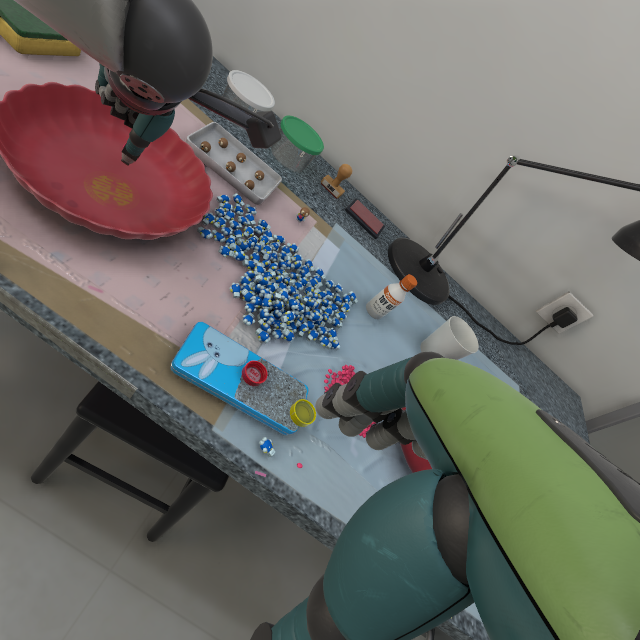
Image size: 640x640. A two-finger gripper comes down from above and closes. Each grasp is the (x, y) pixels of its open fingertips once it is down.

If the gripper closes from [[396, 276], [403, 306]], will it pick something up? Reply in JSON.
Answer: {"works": true}

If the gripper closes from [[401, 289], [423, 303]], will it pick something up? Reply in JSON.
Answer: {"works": false, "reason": "finger_hits_object"}

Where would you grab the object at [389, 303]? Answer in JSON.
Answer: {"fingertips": [[389, 280], [407, 302]]}

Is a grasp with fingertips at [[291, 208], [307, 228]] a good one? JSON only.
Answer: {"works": true}

